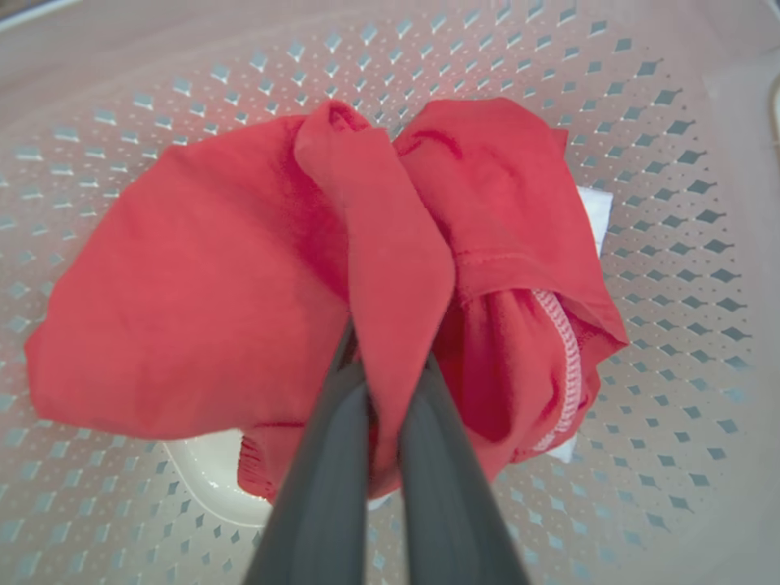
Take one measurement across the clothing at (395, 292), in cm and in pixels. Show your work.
Actual span ≈ 23.4 cm
Endpoints: (25, 350), (599, 261)
Span in pixels = √((599 - 25)² + (350 - 261)²) = 581 px
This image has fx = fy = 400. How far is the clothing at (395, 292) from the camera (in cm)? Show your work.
Distance = focal length · actual span / span in pixels = 400 · 23.4 / 581 = 16.1 cm
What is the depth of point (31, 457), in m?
0.134
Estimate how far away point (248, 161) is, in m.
0.165
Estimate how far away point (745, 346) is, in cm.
15.5
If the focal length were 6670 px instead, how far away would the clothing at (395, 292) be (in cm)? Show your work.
Distance = focal length · actual span / span in pixels = 6670 · 23.4 / 581 = 268.6 cm
